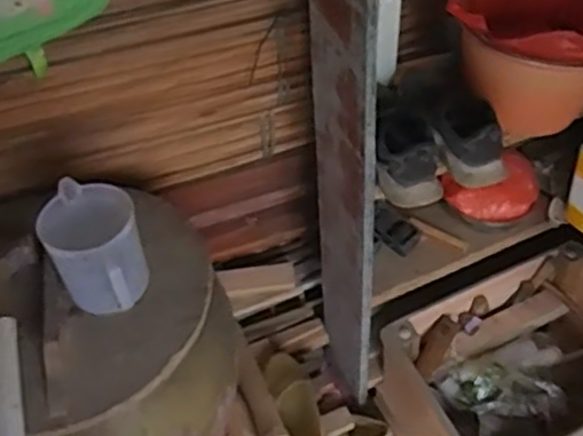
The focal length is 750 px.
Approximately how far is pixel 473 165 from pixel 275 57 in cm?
38.1

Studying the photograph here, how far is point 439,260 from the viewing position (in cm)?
134.7

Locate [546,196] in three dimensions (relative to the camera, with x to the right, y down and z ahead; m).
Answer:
(0.473, -0.040, 1.347)

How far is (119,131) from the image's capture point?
4.026 feet

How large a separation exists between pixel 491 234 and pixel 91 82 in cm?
73.2

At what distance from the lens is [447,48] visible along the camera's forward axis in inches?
49.89

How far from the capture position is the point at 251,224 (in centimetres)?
152.7

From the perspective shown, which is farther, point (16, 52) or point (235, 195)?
point (235, 195)

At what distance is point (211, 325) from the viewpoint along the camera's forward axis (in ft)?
3.604

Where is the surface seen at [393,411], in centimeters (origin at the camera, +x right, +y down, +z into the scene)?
(20.4, 38.6, 149.3)

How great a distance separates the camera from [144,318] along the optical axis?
1.061 meters

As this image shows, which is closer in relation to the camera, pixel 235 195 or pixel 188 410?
pixel 188 410

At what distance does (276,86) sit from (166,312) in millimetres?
433

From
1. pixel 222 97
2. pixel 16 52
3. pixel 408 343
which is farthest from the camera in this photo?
pixel 408 343

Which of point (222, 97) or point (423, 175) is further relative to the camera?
point (222, 97)

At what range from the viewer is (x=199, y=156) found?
133.2cm

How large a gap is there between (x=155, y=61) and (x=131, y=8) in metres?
0.088

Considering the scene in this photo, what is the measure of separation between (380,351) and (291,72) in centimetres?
59.3

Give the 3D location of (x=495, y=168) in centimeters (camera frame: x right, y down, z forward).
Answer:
(29.3, -7.1, 105.2)

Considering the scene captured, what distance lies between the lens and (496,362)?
4.732ft

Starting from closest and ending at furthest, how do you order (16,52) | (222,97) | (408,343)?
(16,52) < (222,97) < (408,343)

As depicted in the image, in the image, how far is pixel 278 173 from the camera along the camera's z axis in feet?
4.702

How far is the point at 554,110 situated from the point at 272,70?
0.460 m
